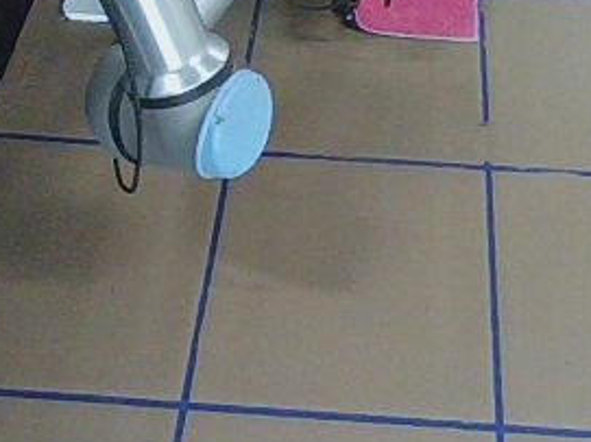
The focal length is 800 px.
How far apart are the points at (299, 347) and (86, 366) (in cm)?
28.1
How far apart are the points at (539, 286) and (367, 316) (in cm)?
24.7
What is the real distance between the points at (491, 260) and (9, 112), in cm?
79.7
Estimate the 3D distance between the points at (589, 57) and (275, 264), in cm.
66.0
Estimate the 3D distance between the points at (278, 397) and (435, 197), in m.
0.381
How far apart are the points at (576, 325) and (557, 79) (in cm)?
45.1
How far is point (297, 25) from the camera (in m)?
1.410
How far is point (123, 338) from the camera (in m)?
1.072
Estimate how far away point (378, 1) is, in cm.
143.2
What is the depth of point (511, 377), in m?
1.043
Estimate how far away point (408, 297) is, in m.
1.108
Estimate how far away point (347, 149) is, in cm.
125.5
